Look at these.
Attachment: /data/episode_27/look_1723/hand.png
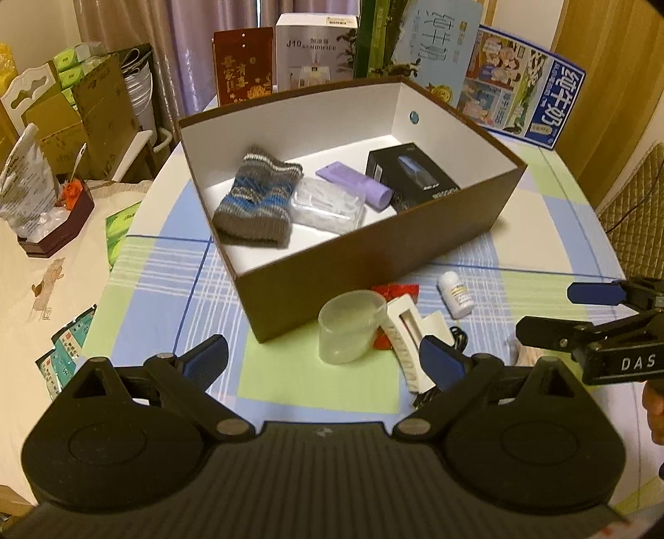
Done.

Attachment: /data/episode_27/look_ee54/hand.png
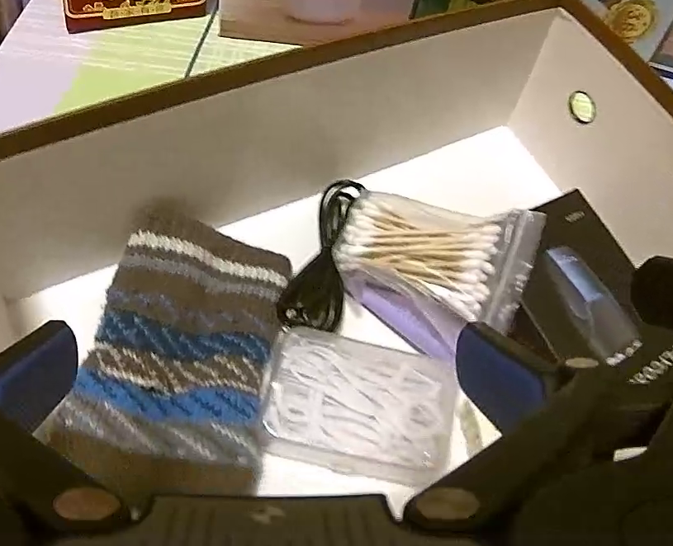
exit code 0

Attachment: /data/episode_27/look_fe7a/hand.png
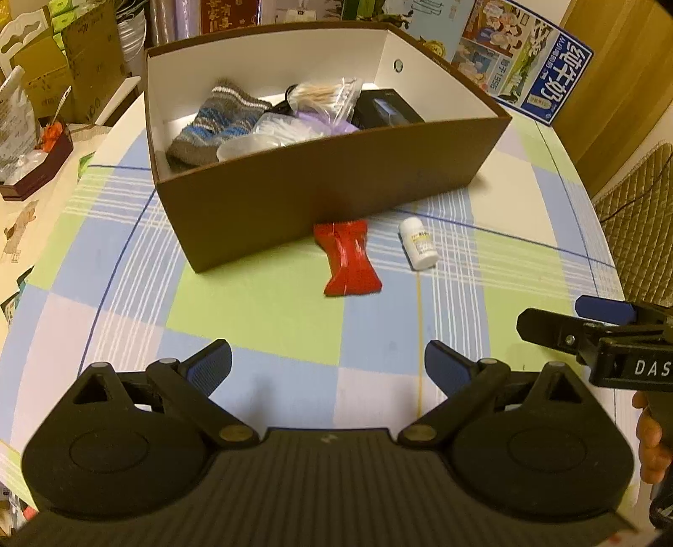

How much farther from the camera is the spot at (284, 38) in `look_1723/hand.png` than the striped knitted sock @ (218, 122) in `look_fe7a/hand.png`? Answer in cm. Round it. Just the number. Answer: 8
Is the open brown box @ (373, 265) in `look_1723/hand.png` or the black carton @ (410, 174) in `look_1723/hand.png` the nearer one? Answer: open brown box
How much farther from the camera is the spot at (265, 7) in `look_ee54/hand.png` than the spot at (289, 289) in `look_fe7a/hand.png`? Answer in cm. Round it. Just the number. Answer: 12
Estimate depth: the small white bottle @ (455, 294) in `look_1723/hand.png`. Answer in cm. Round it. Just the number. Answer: 30
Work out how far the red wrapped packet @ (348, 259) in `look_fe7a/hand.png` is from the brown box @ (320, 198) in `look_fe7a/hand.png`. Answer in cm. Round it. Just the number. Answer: 6
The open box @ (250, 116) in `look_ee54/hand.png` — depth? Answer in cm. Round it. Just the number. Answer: 26
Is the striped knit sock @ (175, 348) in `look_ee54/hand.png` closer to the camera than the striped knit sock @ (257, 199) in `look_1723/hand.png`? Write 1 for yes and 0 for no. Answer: 1
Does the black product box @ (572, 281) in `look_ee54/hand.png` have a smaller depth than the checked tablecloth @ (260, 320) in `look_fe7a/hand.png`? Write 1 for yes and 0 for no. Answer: 0
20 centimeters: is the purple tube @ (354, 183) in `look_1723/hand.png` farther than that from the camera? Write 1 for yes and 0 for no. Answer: 1
